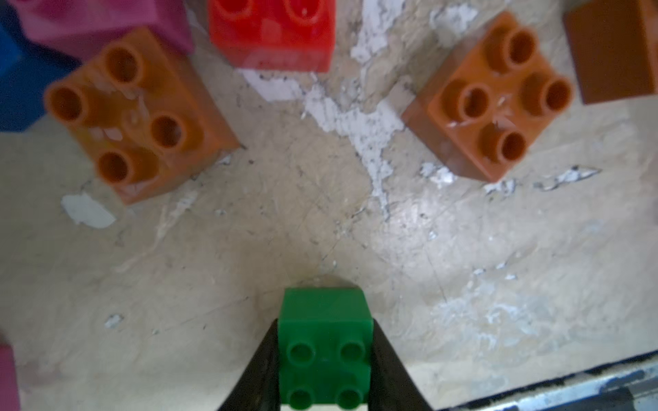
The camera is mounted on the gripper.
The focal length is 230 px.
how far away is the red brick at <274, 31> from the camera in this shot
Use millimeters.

58 millimeters

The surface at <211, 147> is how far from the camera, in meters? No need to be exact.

0.06 meters

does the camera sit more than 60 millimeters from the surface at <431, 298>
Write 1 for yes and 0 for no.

1

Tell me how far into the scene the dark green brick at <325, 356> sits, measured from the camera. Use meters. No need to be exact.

0.08 meters

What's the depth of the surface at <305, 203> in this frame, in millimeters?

87 millimeters

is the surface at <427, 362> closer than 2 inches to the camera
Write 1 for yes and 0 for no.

0

